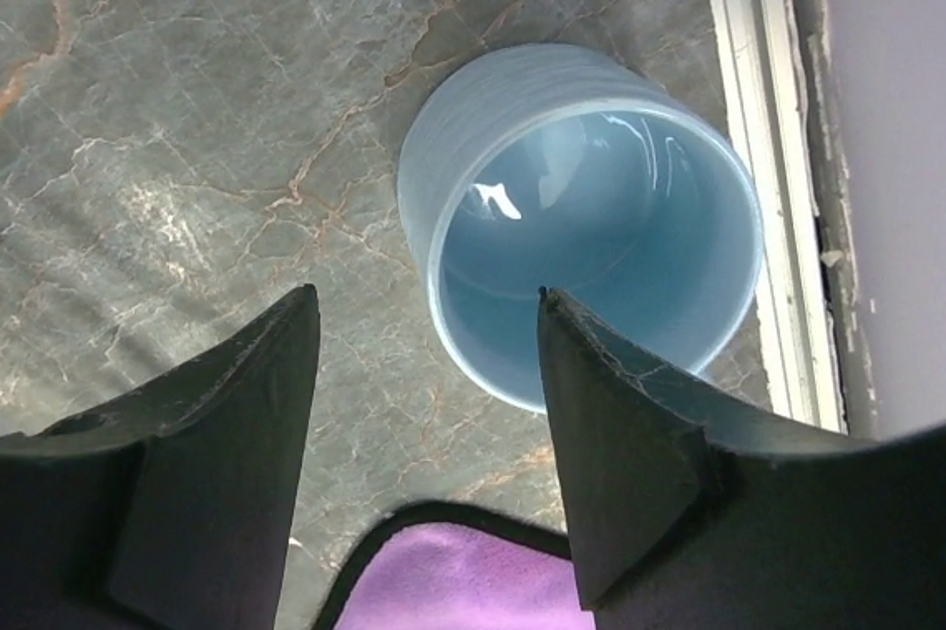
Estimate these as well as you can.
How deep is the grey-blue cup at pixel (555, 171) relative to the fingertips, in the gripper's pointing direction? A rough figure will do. 0.09 m
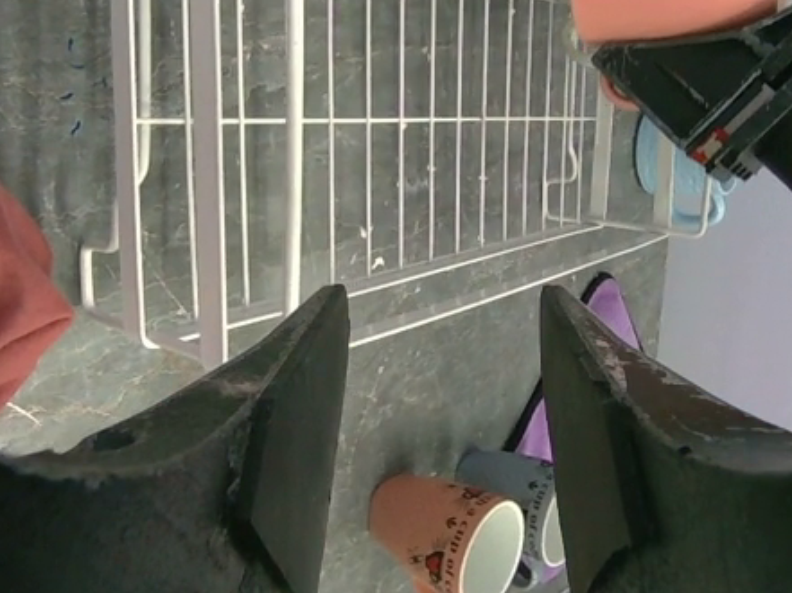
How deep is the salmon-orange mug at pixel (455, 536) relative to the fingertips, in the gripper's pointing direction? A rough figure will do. 0.03 m
